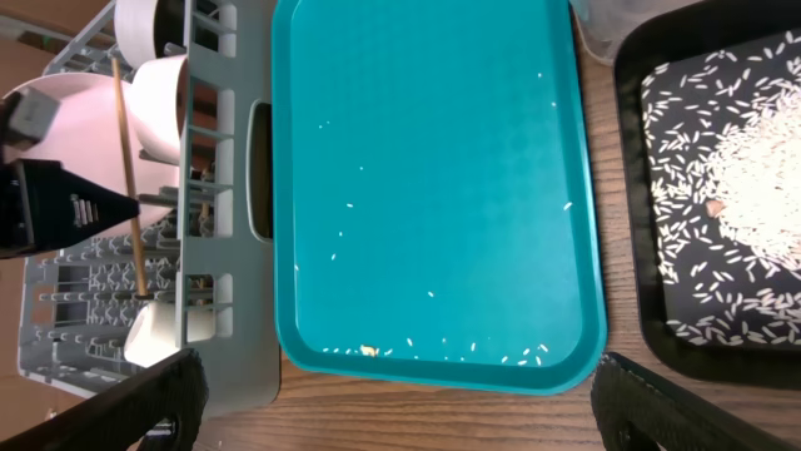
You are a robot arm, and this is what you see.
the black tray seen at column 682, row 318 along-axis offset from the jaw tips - 11.4 centimetres
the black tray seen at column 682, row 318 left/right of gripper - Right
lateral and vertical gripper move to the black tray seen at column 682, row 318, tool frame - 16.0 centimetres to the right; 7.2 centimetres down
